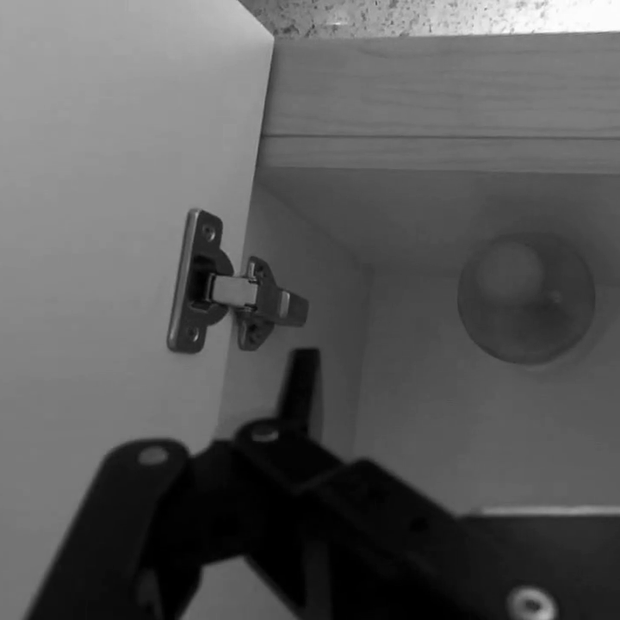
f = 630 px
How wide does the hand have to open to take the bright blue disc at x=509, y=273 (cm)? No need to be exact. 3cm
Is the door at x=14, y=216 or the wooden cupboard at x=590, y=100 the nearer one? the door
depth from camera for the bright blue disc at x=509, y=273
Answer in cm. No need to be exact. 30cm
